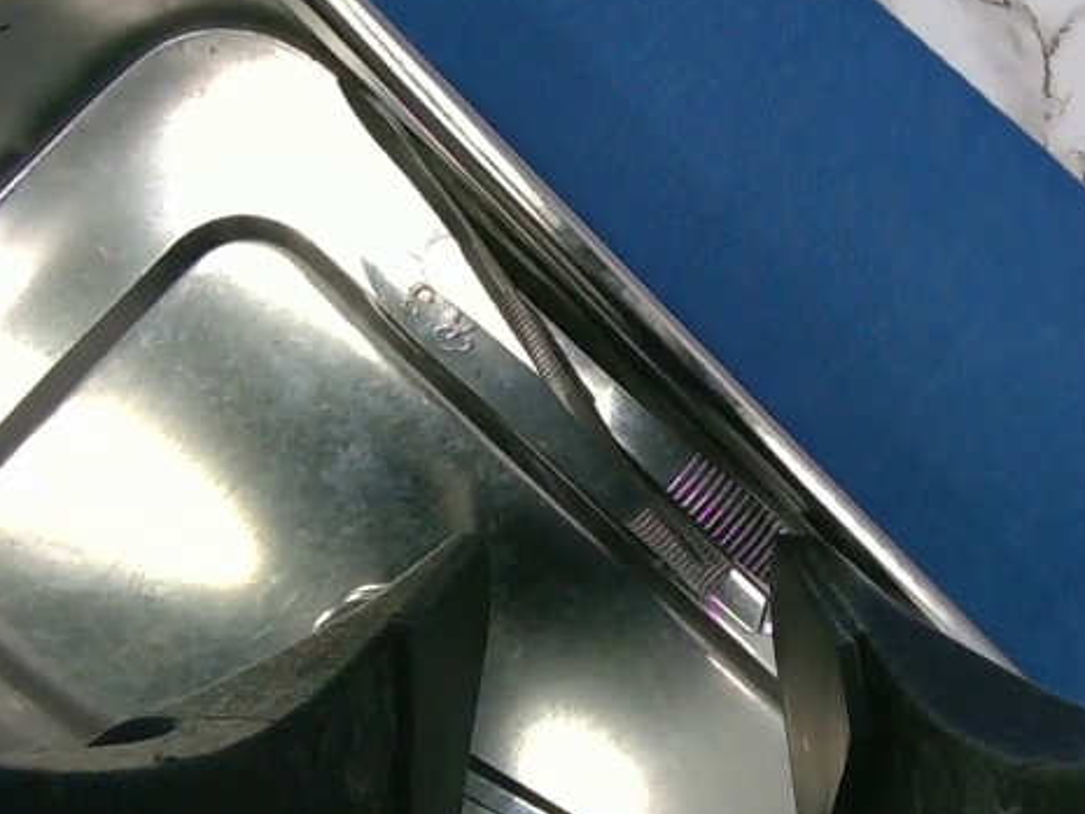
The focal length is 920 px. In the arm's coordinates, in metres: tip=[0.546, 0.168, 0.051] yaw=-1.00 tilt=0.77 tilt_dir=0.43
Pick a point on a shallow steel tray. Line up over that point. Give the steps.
Shallow steel tray: pixel (229, 376)
Going straight down, the gripper lands at: (617, 522)
Gap right in the picture: about -0.067 m
Gap up in the picture: about 0.027 m
Picture right, in the arm's axes = (cos(yaw), sin(yaw)) = (cos(-1.00), sin(-1.00)) = (0.540, -0.841)
Picture up, in the arm's axes = (-sin(yaw), cos(yaw)) = (0.841, 0.540)
Move = gap right * picture right + gap up * picture up = -0.067 * (0.540, -0.841) + 0.027 * (0.841, 0.540) = (-0.013, 0.071) m
New position = tip + move = (0.546, 0.168) + (-0.013, 0.071) = (0.533, 0.239) m
Distance to move = sqrt((-0.013)^2 + 0.071^2) = 0.072 m
Lined up already (within 0.02 m)? 0.072 >= 0.02, so no
